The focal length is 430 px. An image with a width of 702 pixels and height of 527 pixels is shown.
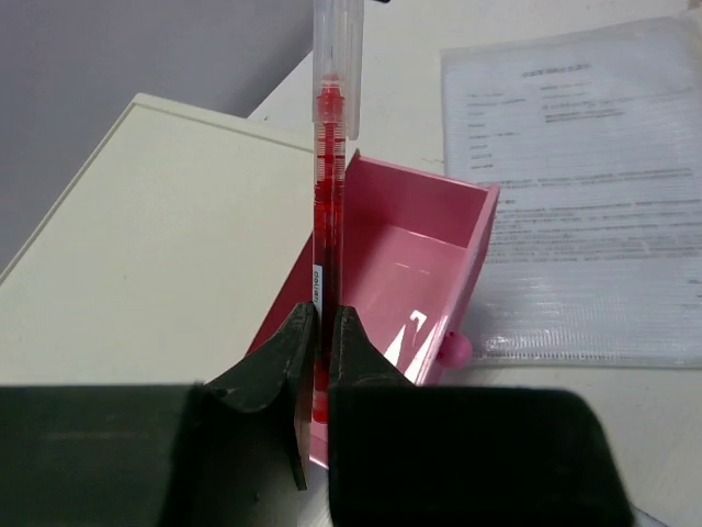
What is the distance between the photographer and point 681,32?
15.57 inches

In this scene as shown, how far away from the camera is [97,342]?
8.71 inches

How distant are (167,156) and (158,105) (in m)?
0.045

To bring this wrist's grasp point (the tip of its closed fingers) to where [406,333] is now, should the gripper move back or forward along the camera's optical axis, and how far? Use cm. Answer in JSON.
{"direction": "forward", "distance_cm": 10.8}

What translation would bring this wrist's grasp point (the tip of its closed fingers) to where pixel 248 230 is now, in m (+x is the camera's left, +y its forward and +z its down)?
(0.044, 0.077, -0.037)

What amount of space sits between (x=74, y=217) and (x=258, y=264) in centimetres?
13.3

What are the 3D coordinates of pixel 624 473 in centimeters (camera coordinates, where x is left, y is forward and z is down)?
(-18.3, 27.6, 13.3)

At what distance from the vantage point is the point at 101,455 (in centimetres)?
3.1

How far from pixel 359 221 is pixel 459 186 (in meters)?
0.082

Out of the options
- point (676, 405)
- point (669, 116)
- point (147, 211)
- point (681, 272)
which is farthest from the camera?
point (669, 116)

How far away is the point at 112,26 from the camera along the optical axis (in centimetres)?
36.1

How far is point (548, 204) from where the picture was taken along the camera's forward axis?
360mm

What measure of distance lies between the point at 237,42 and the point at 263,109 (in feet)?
0.239

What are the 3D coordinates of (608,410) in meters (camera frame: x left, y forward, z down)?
(-0.182, 0.292, 0.098)

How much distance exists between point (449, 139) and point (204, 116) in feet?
0.777

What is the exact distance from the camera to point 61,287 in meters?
0.241

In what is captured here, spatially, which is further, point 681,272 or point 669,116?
point 669,116

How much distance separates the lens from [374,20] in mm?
508

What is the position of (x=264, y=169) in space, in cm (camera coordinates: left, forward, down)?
(4.4, 24.1, -5.5)

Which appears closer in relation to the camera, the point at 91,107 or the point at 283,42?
the point at 91,107

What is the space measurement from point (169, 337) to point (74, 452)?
193mm

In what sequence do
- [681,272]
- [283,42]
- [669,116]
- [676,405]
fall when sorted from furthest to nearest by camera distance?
[283,42] → [669,116] → [681,272] → [676,405]

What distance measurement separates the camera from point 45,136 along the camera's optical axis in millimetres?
360

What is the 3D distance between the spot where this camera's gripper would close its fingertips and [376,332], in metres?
0.118

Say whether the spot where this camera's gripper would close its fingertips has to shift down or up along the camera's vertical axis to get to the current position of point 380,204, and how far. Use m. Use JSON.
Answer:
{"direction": "up", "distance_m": 0.055}

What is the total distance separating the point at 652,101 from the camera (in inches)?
14.77

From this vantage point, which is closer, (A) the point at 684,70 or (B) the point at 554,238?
(B) the point at 554,238
